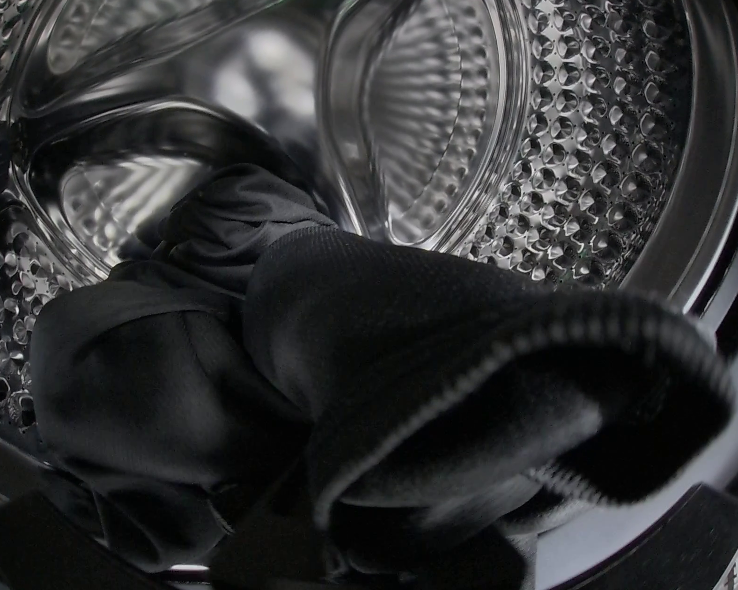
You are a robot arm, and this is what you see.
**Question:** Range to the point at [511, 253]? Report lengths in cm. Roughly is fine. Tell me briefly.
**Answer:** From where the picture was taken, the point at [511, 253] is about 24 centimetres away.

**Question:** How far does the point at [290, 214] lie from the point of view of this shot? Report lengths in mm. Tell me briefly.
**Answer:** From the viewpoint of this photo, the point at [290, 214] is 148 millimetres away.

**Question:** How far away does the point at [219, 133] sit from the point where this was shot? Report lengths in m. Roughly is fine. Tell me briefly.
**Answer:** The estimated depth of the point at [219, 133] from the camera is 0.14 metres.

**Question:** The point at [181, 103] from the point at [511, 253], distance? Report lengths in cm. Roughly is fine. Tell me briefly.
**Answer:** The straight-line distance between the point at [181, 103] and the point at [511, 253] is 32 centimetres.

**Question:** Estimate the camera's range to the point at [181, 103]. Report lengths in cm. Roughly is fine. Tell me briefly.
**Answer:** In camera coordinates, the point at [181, 103] has a depth of 11 centimetres.

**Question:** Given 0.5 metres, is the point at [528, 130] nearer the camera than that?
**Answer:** yes

